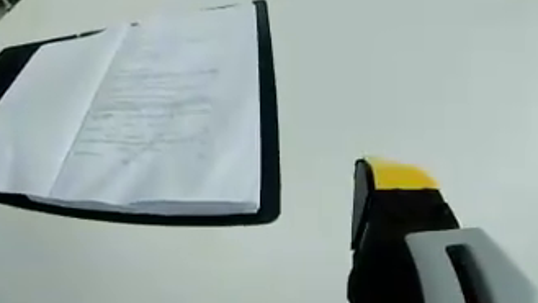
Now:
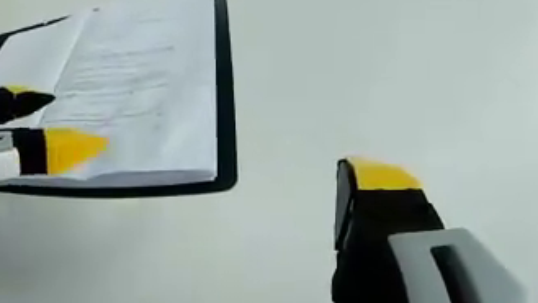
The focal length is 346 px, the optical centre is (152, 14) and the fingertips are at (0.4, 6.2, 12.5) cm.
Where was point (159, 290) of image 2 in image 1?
out of view
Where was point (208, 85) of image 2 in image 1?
[252, 113]
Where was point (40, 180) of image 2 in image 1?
[73, 202]
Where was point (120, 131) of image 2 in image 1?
[160, 157]
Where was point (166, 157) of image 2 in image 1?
[211, 187]
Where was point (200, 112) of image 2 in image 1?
[245, 141]
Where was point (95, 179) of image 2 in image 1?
[133, 205]
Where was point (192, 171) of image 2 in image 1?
[236, 202]
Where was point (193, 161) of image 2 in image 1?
[238, 192]
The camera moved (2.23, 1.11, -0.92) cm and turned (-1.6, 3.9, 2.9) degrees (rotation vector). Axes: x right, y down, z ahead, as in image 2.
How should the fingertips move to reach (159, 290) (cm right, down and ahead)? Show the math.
In image 1: out of view, so can't triangulate
Depth by eye ~ 17.2 cm
Right of the camera ~ 0.4 cm
Down from the camera ~ 18.0 cm
Offset = (right, down, depth) - fingertips = (0.4, 18.0, 17.2) - (0.4, 6.2, 12.5) = (0.0, 11.8, 4.7) cm
Between the fingers? no
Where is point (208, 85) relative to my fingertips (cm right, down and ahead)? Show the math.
In image 1: (252, 113)
Lens distortion: too large to triangulate
Depth by eye ~ 30.6 cm
Right of the camera ~ 5.1 cm
Down from the camera ~ 6.5 cm
Offset = (right, down, depth) - fingertips = (5.1, 6.5, 30.6) - (0.4, 6.2, 12.5) = (4.7, 0.3, 18.1) cm
Between the fingers? no
